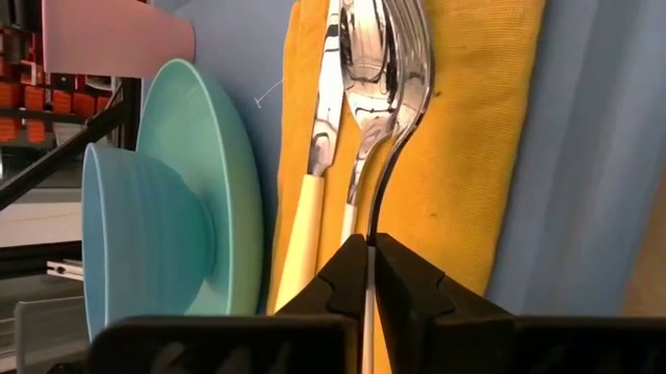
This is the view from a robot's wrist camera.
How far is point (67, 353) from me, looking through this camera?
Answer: 69.8 in
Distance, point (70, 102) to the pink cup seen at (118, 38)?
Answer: 88.4 in
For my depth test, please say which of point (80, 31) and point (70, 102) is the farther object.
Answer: point (70, 102)
